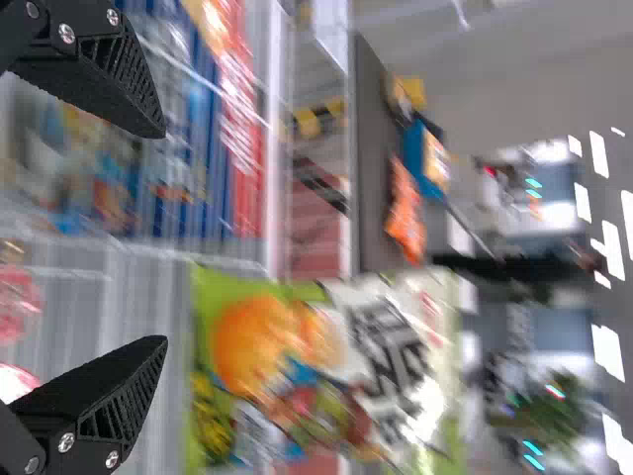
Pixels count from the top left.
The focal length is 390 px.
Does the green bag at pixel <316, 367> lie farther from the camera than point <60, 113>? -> No.
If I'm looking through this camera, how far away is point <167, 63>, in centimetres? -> 37.4 centimetres.
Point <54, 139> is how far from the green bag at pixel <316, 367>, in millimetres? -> 343 millimetres.
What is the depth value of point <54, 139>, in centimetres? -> 38.7 centimetres.
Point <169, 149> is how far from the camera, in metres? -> 0.378 metres.
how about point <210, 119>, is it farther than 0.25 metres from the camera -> Yes.
